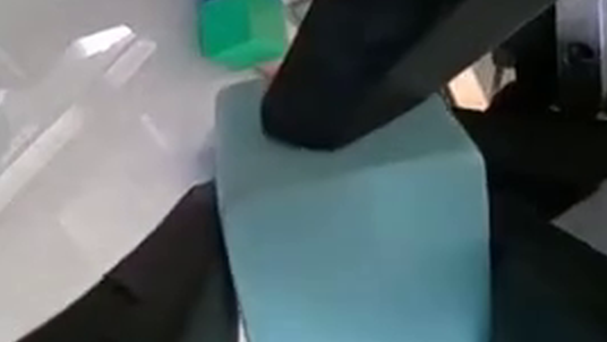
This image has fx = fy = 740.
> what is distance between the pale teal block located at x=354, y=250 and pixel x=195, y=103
0.26 m.
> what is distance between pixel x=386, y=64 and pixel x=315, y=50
0.01 m.
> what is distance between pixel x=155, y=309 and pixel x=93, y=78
0.23 m.
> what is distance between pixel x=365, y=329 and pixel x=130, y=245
0.21 m.
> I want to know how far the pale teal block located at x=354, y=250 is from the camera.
0.09 m.
